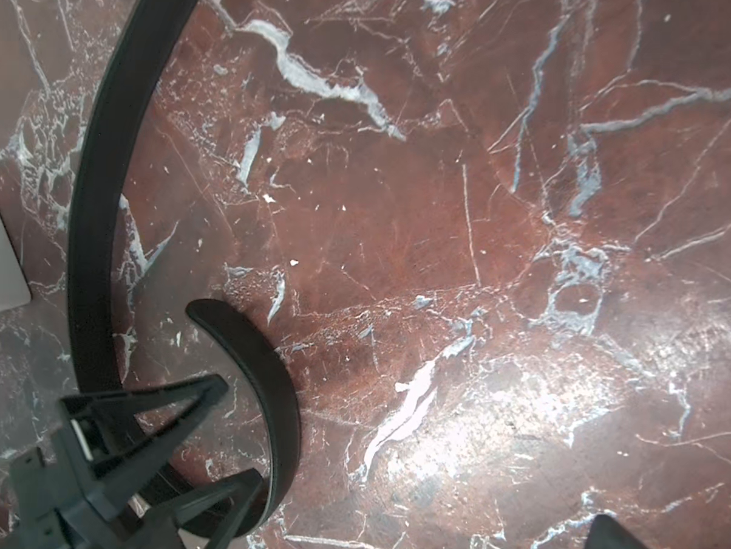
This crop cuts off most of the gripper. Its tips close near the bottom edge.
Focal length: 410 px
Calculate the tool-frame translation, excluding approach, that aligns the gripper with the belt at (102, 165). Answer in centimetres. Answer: left: 19.6 centimetres, up: 4.0 centimetres
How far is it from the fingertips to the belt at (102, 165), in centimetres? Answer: 30.8 centimetres
